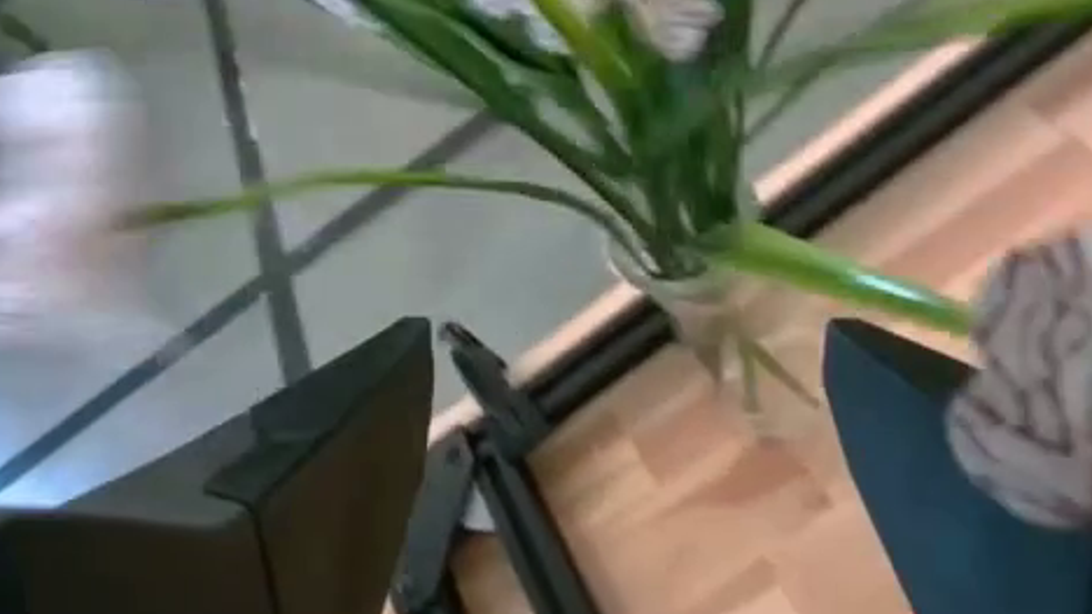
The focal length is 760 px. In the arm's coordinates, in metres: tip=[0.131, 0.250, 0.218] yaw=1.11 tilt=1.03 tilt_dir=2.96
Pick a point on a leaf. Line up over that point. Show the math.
Leaf: at (761, 253)
Going straight down, the gripper lands at: (850, 587)
Gap right in the image ≈ 0.008 m, ignoring height (the point only appears left of the landing spot because of the viewpoint)
Gap up in the image ≈ 0.064 m
Image right, in the arm's axes = (cos(yaw), sin(yaw)) = (cos(1.11), sin(1.11)) = (0.445, 0.896)
Image up, in the arm's axes = (-sin(yaw), cos(yaw)) = (-0.896, 0.445)
Move = gap right · image right + gap up · image up = 0.008 · (0.445, 0.896) + 0.064 · (-0.896, 0.445) = (-0.054, 0.036) m
New position = tip + move = (0.131, 0.250) + (-0.054, 0.036) = (0.077, 0.286) m
Distance to move = √((-0.054)² + 0.036²) = 0.065 m
Lined up already (within 0.02 m)? 0.065 ≥ 0.02, so no
